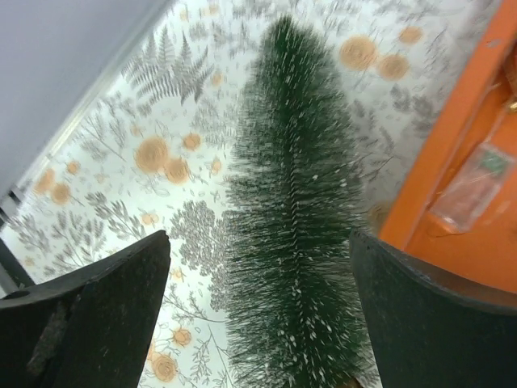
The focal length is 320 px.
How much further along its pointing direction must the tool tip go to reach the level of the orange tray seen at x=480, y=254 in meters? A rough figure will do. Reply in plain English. Around 0.06 meters forward.
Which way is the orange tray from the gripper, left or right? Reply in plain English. That's right.
